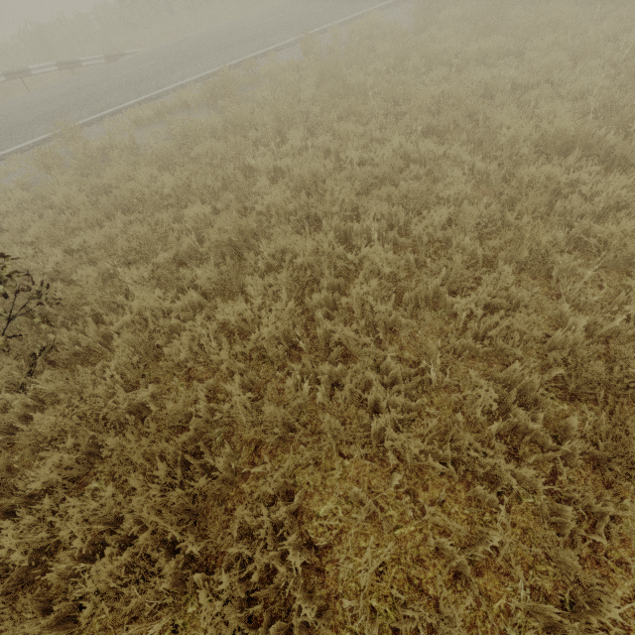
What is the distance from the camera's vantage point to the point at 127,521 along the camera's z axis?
2709 mm

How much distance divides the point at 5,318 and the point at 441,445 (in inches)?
210

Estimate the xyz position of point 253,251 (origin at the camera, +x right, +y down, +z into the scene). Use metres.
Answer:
(-0.94, -0.97, 4.69)

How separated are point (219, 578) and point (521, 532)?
2.34 m

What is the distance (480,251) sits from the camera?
3.84 meters

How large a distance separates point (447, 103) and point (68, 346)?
7503 mm

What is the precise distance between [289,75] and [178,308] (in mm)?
7455

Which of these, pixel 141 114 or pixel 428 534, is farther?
pixel 141 114

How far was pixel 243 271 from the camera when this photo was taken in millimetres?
4453

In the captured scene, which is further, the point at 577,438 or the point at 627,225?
the point at 627,225

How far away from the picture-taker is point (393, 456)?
2.67 metres

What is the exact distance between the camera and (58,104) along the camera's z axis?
36.6ft

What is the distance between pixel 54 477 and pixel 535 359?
4.82 m

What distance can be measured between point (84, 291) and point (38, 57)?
2262 cm

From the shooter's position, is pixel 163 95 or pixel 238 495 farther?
pixel 163 95

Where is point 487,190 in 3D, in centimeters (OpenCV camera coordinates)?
(267, -200, 498)

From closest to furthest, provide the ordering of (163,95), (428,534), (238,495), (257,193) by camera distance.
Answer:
(428,534), (238,495), (257,193), (163,95)

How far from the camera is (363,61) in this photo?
8.53m

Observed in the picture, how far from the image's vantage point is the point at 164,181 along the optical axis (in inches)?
243

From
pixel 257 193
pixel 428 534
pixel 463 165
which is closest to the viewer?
pixel 428 534

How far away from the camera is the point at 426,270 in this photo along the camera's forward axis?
3.87 m

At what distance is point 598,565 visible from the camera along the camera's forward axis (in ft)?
7.43

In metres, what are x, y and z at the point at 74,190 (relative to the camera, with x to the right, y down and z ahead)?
(-5.02, -2.62, 6.57)
